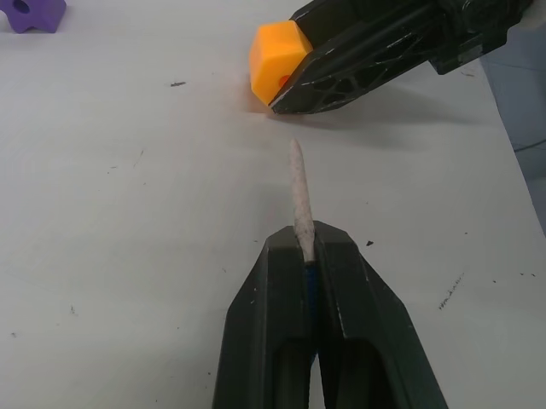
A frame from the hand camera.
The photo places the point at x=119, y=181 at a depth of 13.6 centimeters.
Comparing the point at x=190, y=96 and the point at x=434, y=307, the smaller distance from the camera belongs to the point at x=434, y=307.
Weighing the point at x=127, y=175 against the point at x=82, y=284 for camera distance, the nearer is the point at x=82, y=284.
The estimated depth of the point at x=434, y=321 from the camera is 11.3 centimeters.
